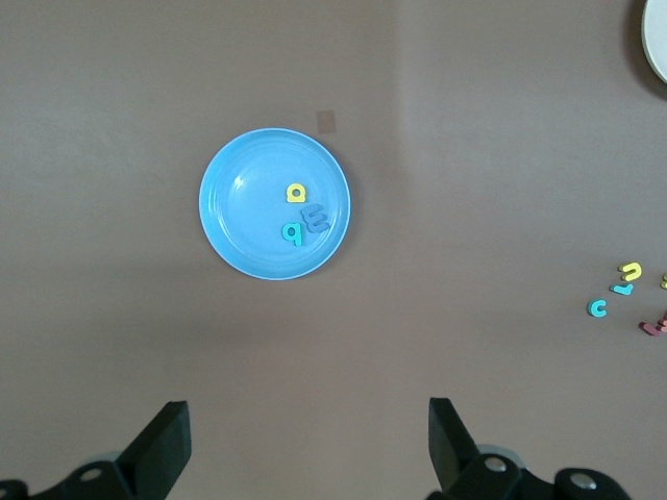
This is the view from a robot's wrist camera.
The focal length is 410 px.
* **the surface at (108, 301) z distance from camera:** 568 mm
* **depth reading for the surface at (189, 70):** 522 mm
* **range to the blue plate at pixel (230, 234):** 547 mm
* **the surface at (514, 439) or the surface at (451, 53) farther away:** the surface at (514, 439)
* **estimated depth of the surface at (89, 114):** 529 mm
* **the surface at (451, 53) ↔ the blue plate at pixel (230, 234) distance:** 376 mm
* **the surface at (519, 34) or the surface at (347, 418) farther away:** the surface at (347, 418)
